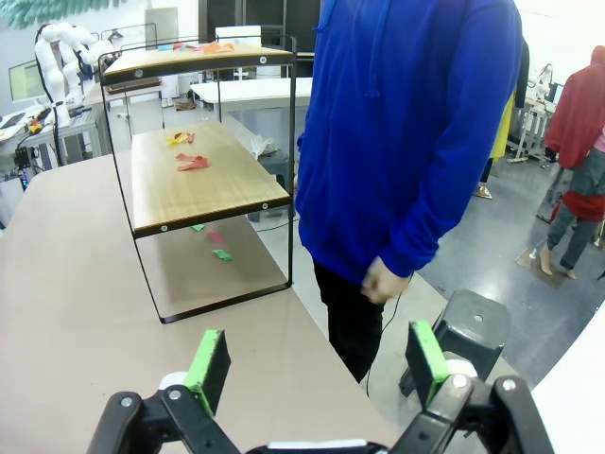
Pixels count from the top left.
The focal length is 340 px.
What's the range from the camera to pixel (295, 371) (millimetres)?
406 mm
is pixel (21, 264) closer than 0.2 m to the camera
no
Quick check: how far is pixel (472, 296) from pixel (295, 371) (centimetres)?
100.0 cm
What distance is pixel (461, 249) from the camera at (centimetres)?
205.5 cm
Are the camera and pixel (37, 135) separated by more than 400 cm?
no
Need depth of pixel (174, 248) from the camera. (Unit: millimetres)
601 mm
